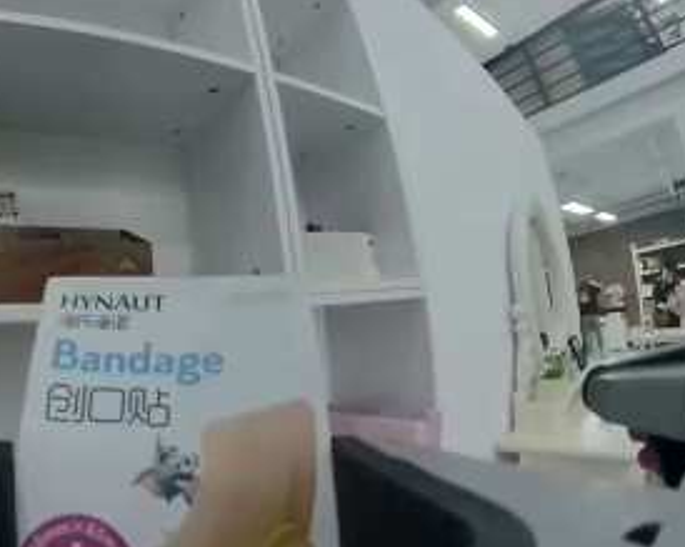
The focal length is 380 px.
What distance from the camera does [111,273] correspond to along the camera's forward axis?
13.36 inches

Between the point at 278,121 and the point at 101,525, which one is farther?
the point at 278,121

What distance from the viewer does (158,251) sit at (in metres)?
0.562

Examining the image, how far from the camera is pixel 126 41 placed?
0.338 metres

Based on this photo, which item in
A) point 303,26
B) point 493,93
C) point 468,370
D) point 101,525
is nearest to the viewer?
point 101,525

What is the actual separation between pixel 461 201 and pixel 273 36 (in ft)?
2.641

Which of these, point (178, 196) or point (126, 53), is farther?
point (178, 196)

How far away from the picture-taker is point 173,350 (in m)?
0.084

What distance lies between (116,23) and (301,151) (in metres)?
0.449

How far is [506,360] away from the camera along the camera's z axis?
139.3 centimetres

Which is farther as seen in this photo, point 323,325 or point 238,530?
point 323,325

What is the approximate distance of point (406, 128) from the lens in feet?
3.826

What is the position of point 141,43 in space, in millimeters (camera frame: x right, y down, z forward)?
(-210, -275, 353)

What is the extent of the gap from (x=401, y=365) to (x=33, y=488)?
673 millimetres

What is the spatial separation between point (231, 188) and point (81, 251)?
250 millimetres

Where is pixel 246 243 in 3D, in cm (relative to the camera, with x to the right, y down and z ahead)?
(-12.7, -4.1, 50.2)

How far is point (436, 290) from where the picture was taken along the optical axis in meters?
1.105

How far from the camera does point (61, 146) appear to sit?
454mm

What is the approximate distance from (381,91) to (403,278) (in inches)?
13.51

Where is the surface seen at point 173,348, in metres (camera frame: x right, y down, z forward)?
(-0.040, 0.019, 0.084)

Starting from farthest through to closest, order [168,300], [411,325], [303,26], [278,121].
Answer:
[303,26] > [411,325] > [278,121] > [168,300]

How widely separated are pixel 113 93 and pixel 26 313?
34.7 centimetres

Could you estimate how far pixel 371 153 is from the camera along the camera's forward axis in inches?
28.01
